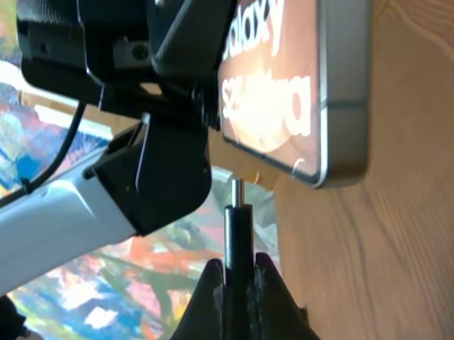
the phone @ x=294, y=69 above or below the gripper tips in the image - Above
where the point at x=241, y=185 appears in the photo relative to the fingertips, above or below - Above
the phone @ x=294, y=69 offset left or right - Right: 1.3 centimetres
